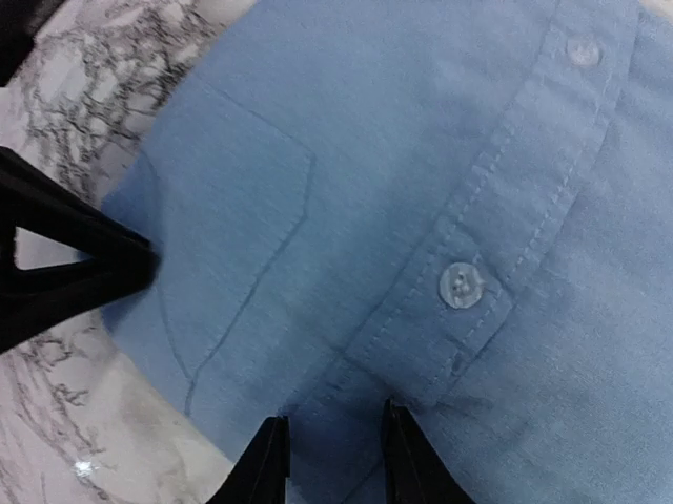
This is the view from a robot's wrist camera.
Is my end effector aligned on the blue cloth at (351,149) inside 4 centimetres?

No

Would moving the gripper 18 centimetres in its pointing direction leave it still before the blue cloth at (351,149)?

No

